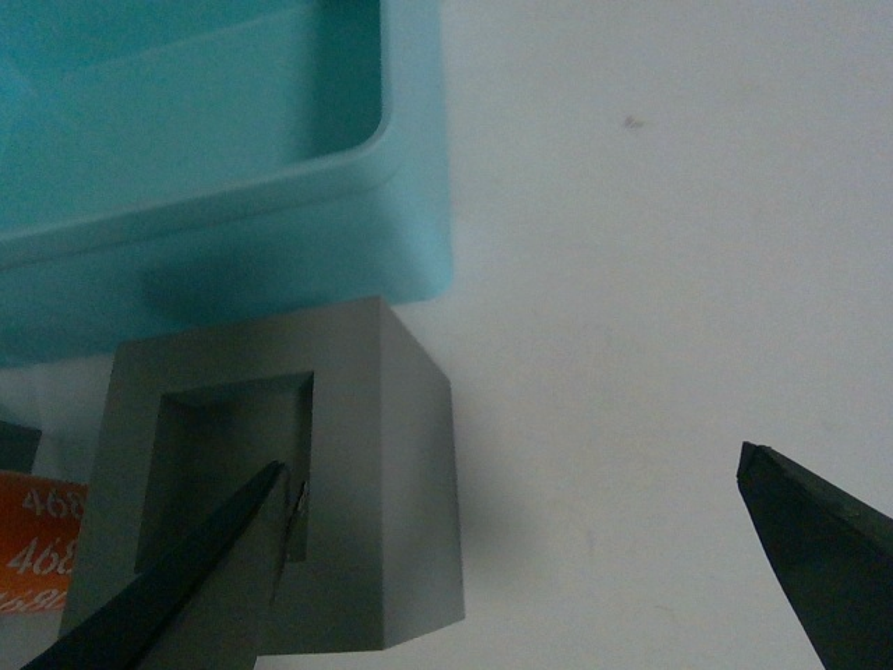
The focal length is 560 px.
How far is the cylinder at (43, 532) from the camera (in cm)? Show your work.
True size ≈ 4.5 cm
Opposite edges: (43, 479), (43, 610)
Size in pixels = 610 − 479 = 131 px
Depth = focal length × true size ÷ size in pixels = 560 × 4.5 ÷ 131 = 19.2 cm
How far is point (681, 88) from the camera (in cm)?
26.1
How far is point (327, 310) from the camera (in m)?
0.164
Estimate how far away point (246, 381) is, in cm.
16.0
